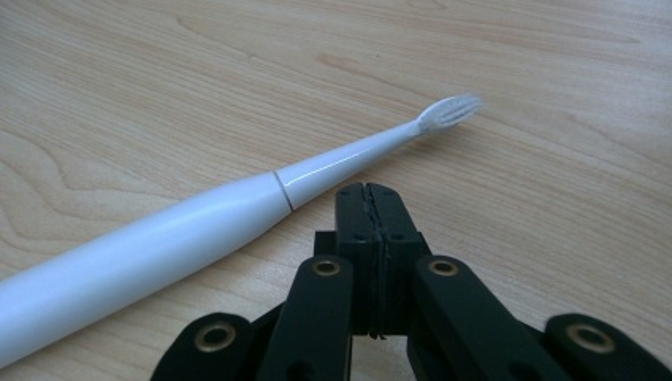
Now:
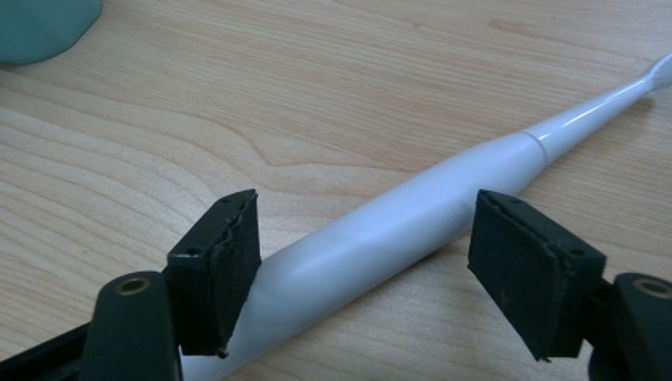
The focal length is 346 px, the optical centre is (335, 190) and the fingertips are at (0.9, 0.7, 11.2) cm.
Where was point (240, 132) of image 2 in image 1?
[52, 154]
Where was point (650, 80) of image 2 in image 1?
[416, 125]
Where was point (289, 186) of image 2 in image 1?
[78, 211]
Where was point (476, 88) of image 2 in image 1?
[282, 121]
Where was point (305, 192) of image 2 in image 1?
[90, 218]
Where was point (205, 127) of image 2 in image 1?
[21, 147]
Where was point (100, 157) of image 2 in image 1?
out of view
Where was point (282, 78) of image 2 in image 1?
[110, 102]
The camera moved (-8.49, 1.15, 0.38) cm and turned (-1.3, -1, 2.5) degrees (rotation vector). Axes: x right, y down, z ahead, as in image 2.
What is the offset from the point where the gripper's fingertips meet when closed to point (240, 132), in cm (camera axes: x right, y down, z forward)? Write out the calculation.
Same point in image 1: (52, 154)
Lens distortion: small
Without the rotation = (52, 154) rotated by (1.3, 1, -2.5) degrees = (60, 159)
Parallax in x = 60 - 240 = -180 px
Pixels from centre = 60 - 335 = -275 px
Depth = (focal length * move right - pixels from centre * move ahead) / parallax = (346 * (-8.49) - (-275) * 0.38) / (-180) = (-2937.54 - (-104.5)) / (-180) = -2833.04 / (-180) = 15.7 cm
Right of the camera = (x - centre x) * depth / focal length = (240 - 335) * 15.7 / 346 = -4.3 cm
Down from the camera = (y - centre y) * depth / focal length = (132 - 190) * 15.7 / 346 = -2.6 cm
Offset = (right, down, depth) - fingertips = (-4.3, -2.6, 15.7) - (0.9, 0.7, 11.2) = (-5.2, -3.3, 4.5) cm
Is that point where the fingertips would close? no
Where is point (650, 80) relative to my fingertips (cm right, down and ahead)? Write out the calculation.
Same point in image 1: (416, 125)
Lens distortion: small
Without the rotation = (416, 125) rotated by (1.3, 1, -2.5) degrees = (420, 113)
Parallax in x = 420 - 650 = -230 px
Pixels from centre = 420 - 335 = 85 px
Depth = (focal length * move right - pixels from centre * move ahead) / parallax = (346 * (-8.49) - 85 * 0.38) / (-230) = (-2937.54 - 32.3) / (-230) = -2969.84 / (-230) = 12.9 cm
Right of the camera ~ 11.9 cm
Down from the camera ~ -4.1 cm
Offset = (right, down, depth) - fingertips = (11.9, -4.1, 12.9) - (0.9, 0.7, 11.2) = (11.0, -4.8, 1.7) cm
Is that point where the fingertips would close? no
